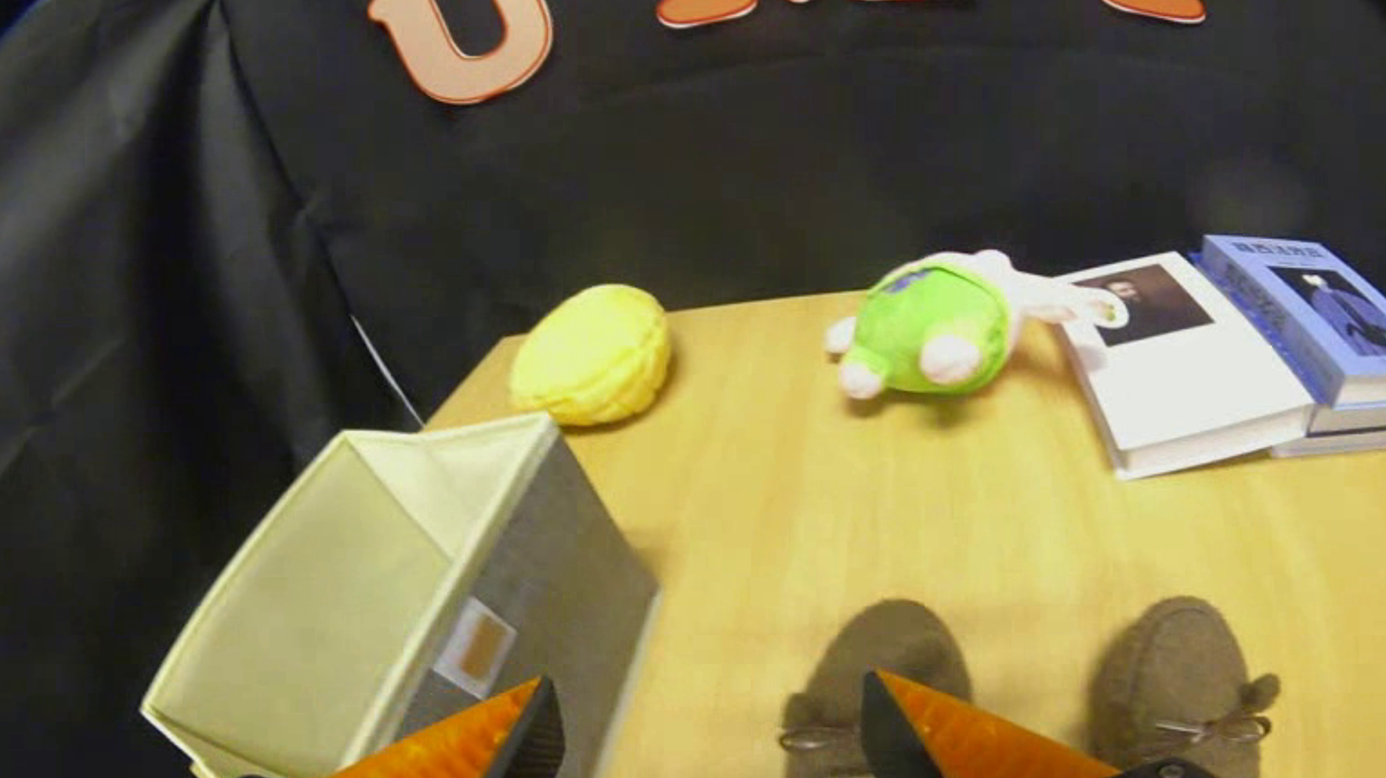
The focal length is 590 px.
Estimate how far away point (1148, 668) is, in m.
0.19
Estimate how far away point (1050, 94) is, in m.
0.46
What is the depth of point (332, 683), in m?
0.30
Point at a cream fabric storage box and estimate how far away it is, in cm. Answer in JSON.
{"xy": [386, 583], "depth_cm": 36.9}
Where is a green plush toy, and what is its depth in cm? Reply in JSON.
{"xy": [938, 330], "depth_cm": 38.2}
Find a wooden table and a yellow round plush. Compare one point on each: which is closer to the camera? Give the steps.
Wooden table: pixel (947, 525), depth ≈ 36.6 cm
Yellow round plush: pixel (592, 351), depth ≈ 51.4 cm
Depths: 36.6 < 51.4
Closer to the camera: wooden table
